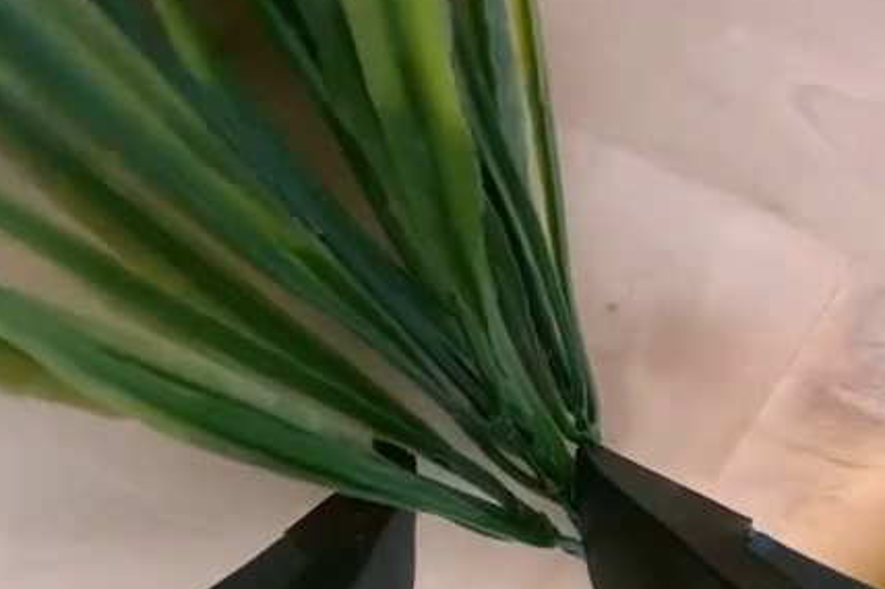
The stem at (542, 453) appears at a camera distance of 9.6 cm.
The lateral move that lines the hand up with the stem at (542, 453) is 0.6 cm to the right.
In the wrist view, the vertical jog that puts the tool tip in line with the stem at (542, 453) is 1.1 cm up.
